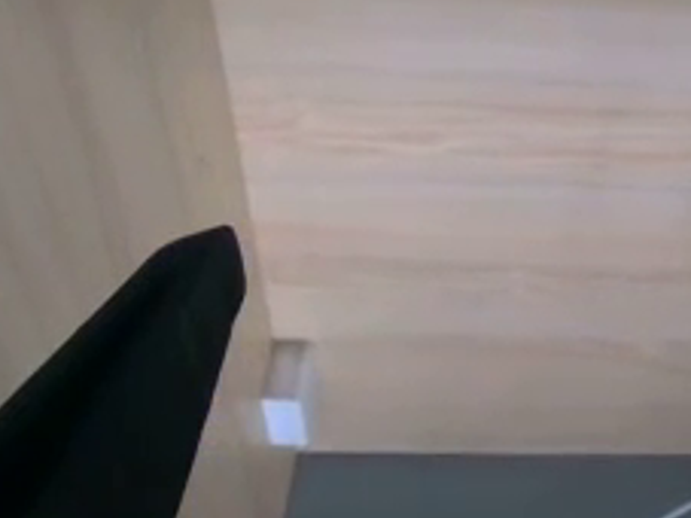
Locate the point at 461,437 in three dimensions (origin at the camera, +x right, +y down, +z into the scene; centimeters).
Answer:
(14.7, 22.6, 126.9)

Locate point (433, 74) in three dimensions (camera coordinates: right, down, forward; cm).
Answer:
(8.0, -15.9, 90.4)

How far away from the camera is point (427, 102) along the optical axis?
92.5 centimetres

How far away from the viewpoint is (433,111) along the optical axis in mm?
933

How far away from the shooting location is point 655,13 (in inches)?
33.02

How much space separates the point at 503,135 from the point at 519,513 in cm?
51.6

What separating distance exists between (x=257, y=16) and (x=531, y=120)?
0.829ft

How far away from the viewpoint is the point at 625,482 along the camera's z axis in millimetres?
1233

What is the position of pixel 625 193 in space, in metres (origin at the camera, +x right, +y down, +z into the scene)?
(0.276, -0.064, 0.978)

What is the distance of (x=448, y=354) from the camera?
1.161 meters

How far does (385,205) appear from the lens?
1.015 meters

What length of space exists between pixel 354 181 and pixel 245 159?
0.101 meters

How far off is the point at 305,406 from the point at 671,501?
0.470 m

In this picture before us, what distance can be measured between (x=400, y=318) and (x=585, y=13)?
414mm

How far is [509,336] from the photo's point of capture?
1.132 metres

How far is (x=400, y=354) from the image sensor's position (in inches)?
45.94

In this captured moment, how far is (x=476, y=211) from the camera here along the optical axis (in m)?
1.011

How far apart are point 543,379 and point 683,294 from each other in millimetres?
205
